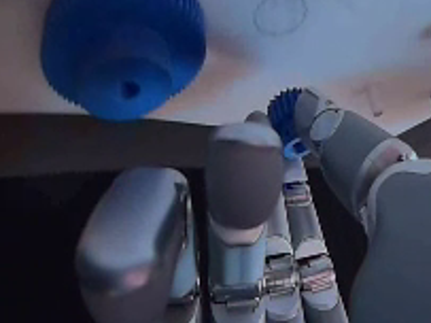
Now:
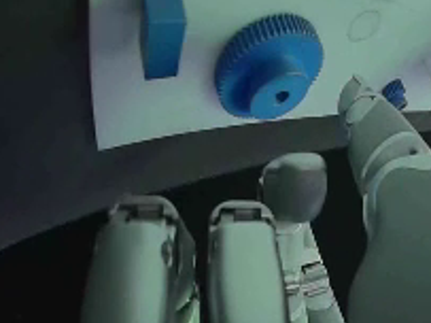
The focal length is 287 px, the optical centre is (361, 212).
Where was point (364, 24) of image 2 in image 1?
[280, 12]
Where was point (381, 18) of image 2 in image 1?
[307, 10]
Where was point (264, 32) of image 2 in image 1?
out of view
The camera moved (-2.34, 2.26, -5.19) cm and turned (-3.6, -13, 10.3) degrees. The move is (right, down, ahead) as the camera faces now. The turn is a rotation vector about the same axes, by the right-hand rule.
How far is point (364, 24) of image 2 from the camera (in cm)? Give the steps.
Match in image 1: (280, 12)
Lens distortion: too large to triangulate
Depth by eye ~ 16.1 cm
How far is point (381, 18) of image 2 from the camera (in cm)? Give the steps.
Match in image 1: (307, 10)
Lens distortion: too large to triangulate
Depth by eye ~ 16.2 cm
